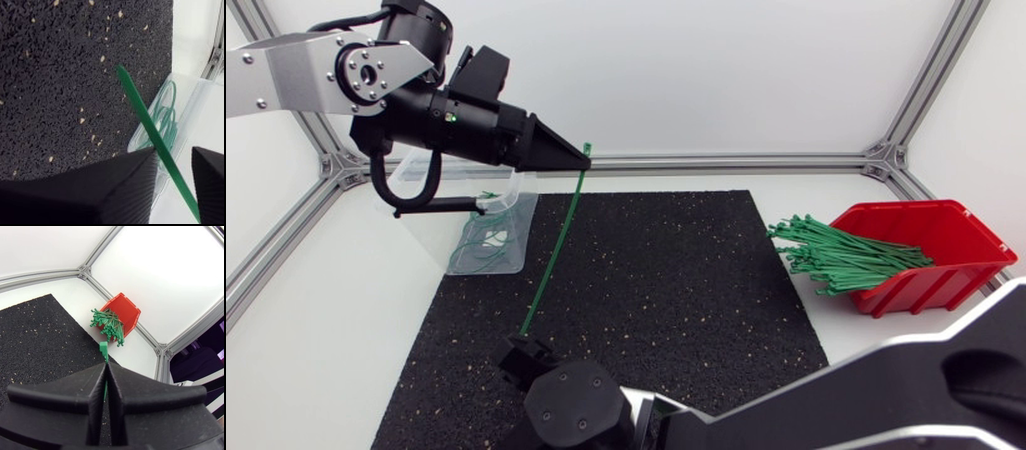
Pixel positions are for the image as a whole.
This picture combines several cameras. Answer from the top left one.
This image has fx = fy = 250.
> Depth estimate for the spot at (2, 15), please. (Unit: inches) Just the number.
3.8
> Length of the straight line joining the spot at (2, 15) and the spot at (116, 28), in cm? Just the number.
10.2
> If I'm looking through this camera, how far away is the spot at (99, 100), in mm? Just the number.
205
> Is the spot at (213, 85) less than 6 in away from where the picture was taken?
no
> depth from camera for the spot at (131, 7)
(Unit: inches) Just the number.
7.3
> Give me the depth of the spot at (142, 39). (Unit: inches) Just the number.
8.9
